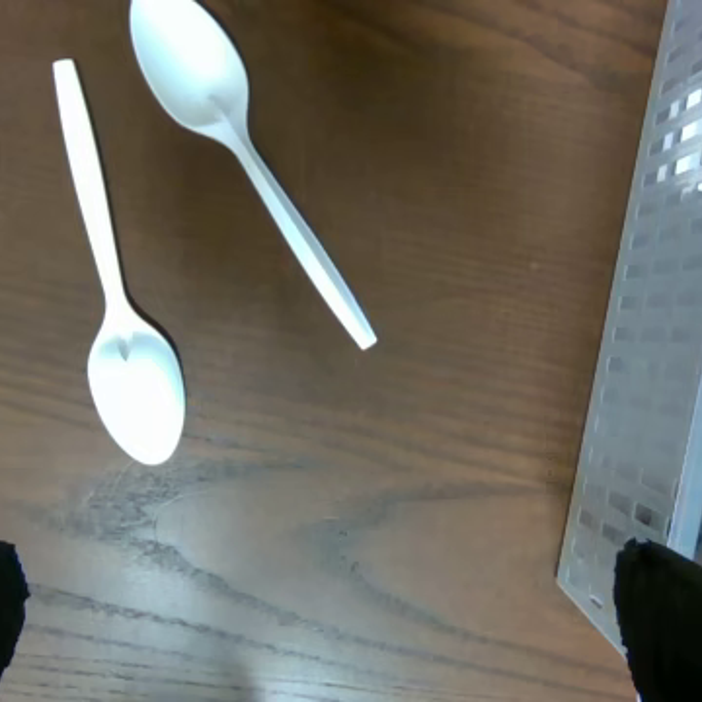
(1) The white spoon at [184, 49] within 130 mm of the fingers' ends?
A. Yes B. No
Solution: B.
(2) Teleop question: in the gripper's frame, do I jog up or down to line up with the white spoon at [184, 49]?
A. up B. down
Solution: A.
